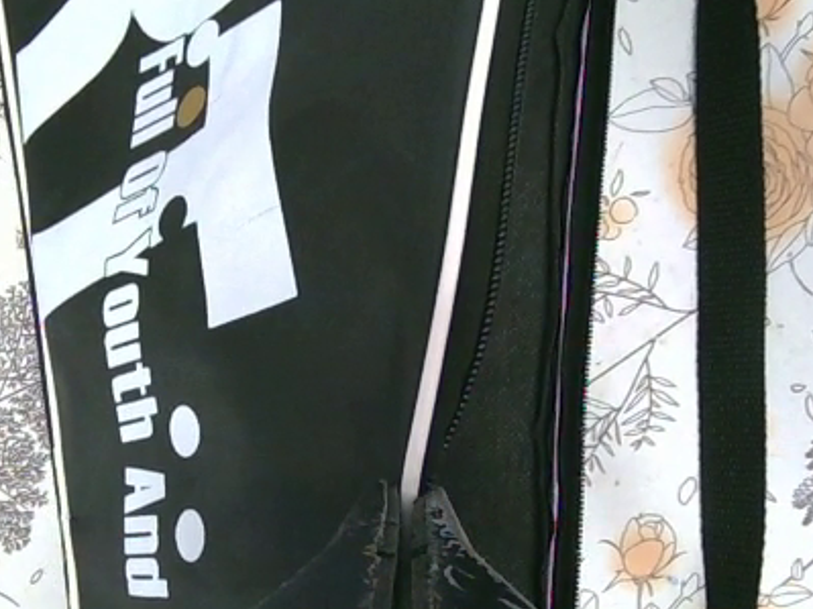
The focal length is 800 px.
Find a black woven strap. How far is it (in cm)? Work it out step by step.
Pixel: (730, 176)
Edges: (696, 275), (764, 274)
Apparent span = √((764 - 696)² + (275 - 274)²) = 68 px
Actual span ≈ 1.9 cm
Distance from the camera = focal length · actual span / apparent span = 800 · 1.9 / 68 = 22.4 cm
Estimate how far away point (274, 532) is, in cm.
16.5
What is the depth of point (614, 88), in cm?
24.3
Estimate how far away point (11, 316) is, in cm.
26.3
